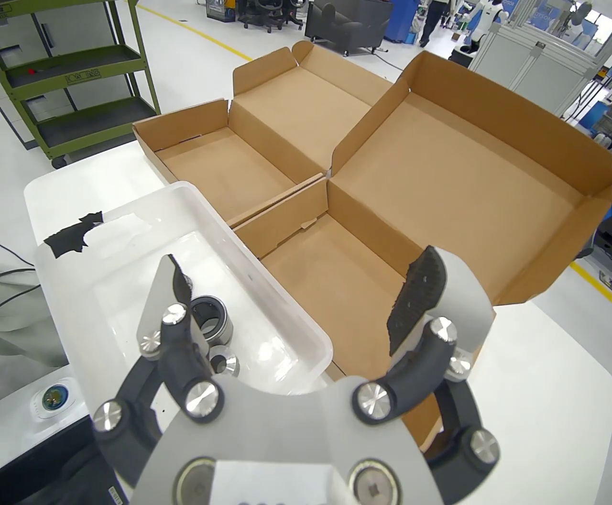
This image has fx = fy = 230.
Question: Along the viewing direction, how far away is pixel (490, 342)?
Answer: about 33.3 centimetres

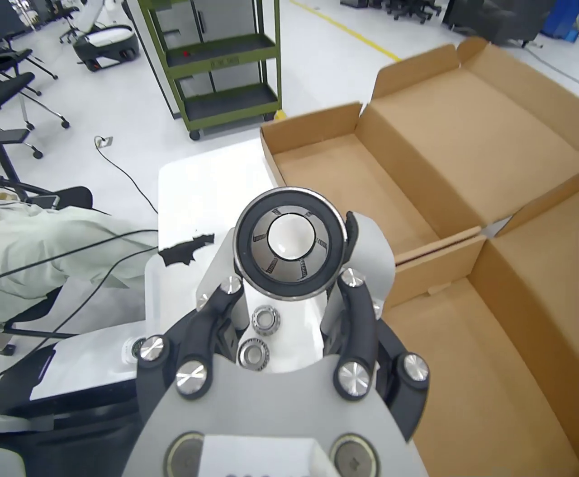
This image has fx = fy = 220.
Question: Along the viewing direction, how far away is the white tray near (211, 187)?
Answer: about 42.0 centimetres

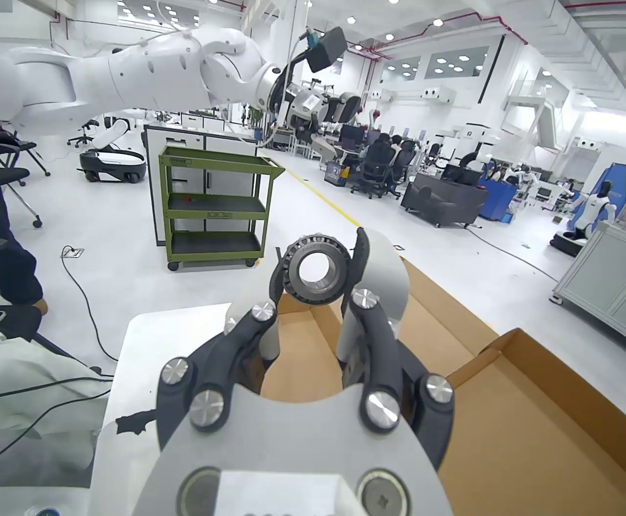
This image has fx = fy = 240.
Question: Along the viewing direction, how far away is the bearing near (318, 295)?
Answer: about 11.8 centimetres

